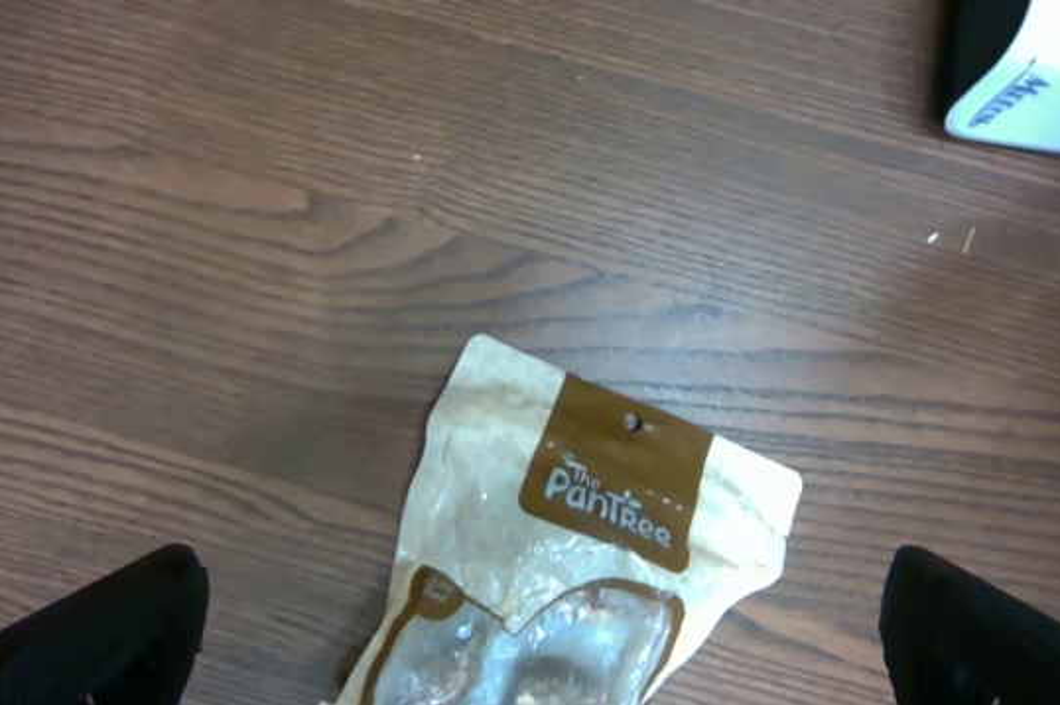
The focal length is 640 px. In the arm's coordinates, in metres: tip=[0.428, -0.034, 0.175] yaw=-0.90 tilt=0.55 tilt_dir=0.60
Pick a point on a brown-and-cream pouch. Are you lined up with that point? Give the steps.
Brown-and-cream pouch: at (597, 520)
Where the gripper would land: (515, 478)
Error right in the picture ≈ 0.032 m
Error up in the picture ≈ -0.015 m
Picture right, in the arm's axes = (cos(yaw), sin(yaw)) = (cos(-0.90), sin(-0.90)) = (0.622, -0.783)
Picture up, in the arm's axes = (-sin(yaw), cos(yaw)) = (0.783, 0.622)
Move = error right × picture right + error up × picture up = 0.032 × (0.622, -0.783) + (-0.015) × (0.783, 0.622) = (0.008, -0.034) m
Target = tip + move = (0.428, -0.034) + (0.008, -0.034) = (0.436, -0.068) m
Distance to move = √(0.008² + (-0.034)²) = 0.035 m
Lined up (within 0.02 m)? 0.035 ≥ 0.02, so no
